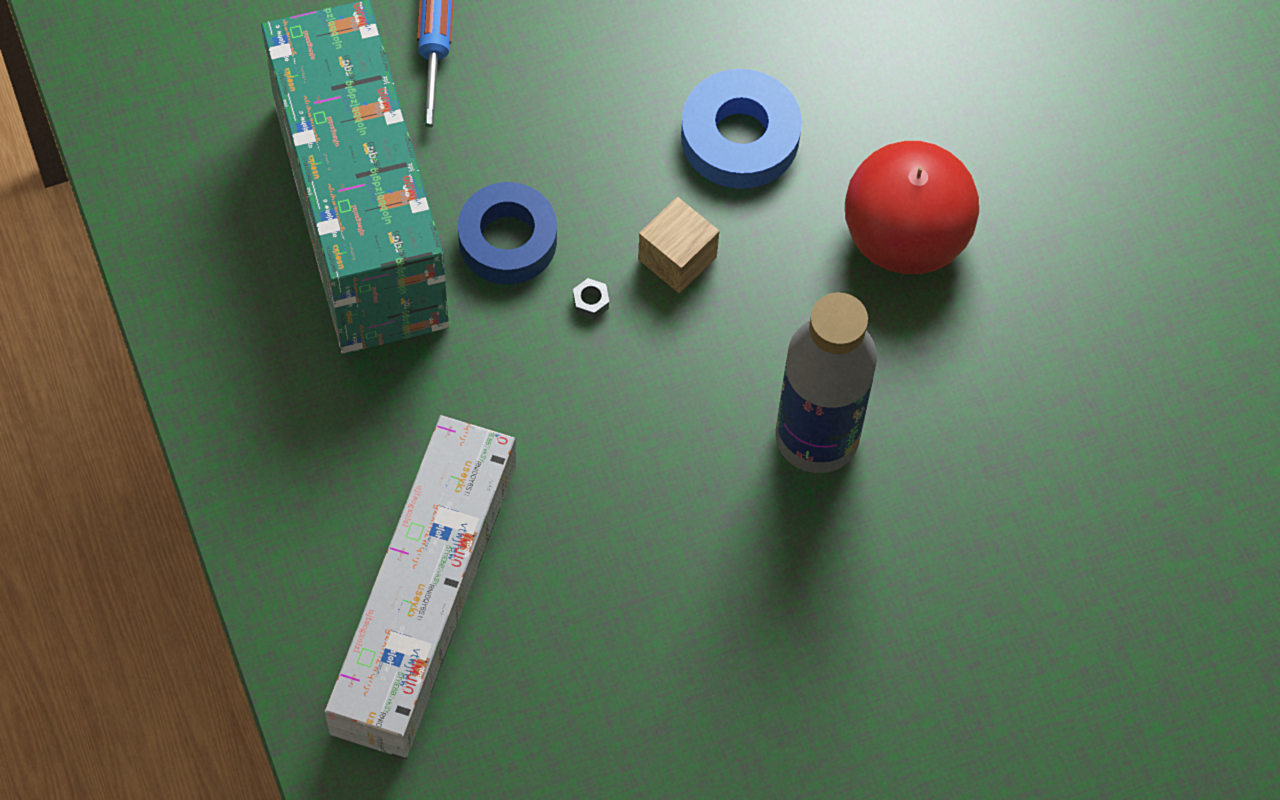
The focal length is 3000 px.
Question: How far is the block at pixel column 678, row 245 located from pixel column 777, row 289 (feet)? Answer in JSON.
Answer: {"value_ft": 0.2}

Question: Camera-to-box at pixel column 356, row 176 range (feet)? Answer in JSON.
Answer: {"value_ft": 5.5}

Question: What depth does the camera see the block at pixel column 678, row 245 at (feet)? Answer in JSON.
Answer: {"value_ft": 5.7}

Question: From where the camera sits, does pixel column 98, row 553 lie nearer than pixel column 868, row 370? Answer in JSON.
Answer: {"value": false}

